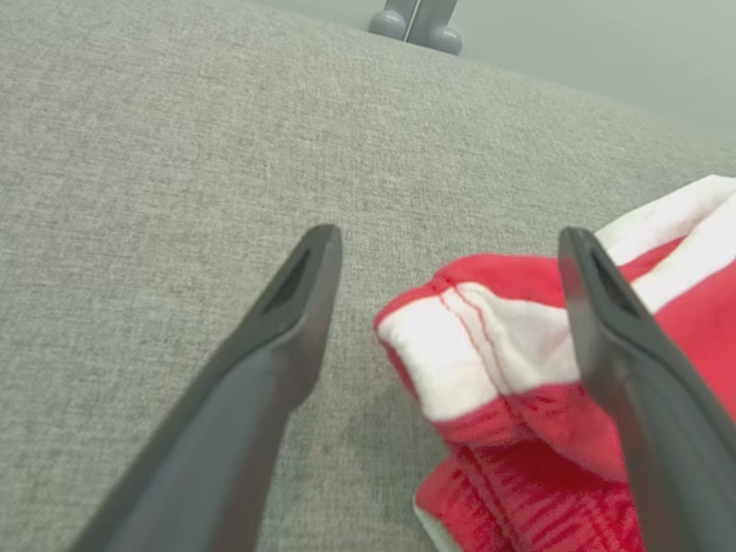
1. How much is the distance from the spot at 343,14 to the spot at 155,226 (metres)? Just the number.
0.477
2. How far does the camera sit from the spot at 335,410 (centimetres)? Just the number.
14.5
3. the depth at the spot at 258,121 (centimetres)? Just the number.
20.1
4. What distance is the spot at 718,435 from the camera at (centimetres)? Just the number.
6.2
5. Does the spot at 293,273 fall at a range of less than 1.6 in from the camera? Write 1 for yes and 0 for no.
0
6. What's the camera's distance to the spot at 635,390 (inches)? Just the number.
2.8
